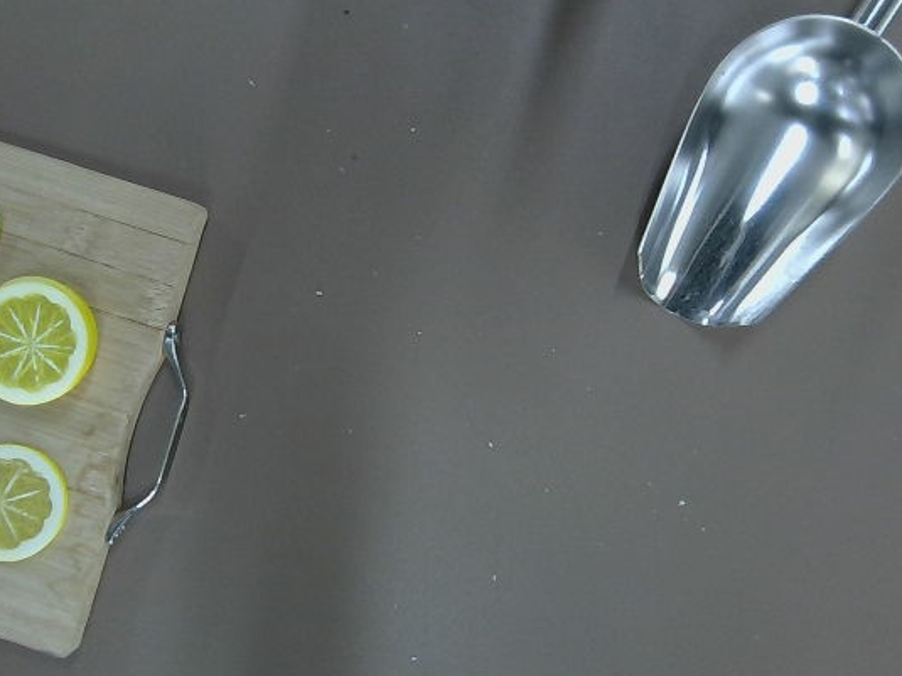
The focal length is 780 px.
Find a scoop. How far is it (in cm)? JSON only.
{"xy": [798, 139], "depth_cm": 36.8}
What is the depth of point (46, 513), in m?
0.39
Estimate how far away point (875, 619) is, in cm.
40.2
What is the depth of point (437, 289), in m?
0.40
